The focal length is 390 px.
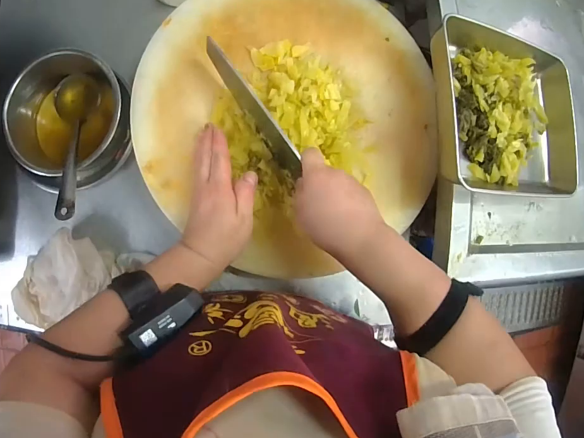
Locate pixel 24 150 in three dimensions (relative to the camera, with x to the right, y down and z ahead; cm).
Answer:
(-33.8, -8.6, 40.4)

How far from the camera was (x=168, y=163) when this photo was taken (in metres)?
0.41

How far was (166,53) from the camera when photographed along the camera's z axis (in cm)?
40.7

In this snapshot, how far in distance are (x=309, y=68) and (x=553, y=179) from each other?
1.262 feet

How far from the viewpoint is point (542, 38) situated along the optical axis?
485 mm

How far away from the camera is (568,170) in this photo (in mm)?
449

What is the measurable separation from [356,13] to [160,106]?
0.903 feet

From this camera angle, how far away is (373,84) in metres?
0.46

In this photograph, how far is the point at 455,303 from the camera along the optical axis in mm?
299

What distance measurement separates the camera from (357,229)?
32.7cm

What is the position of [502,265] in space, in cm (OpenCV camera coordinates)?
(28.1, 6.4, 45.7)

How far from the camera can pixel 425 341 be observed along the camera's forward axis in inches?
11.72

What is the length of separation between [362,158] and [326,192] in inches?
5.60

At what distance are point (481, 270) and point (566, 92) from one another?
29.5 cm

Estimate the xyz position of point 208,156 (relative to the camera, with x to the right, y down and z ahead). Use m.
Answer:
(-0.085, -0.063, 0.384)

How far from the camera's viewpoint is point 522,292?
4.728ft
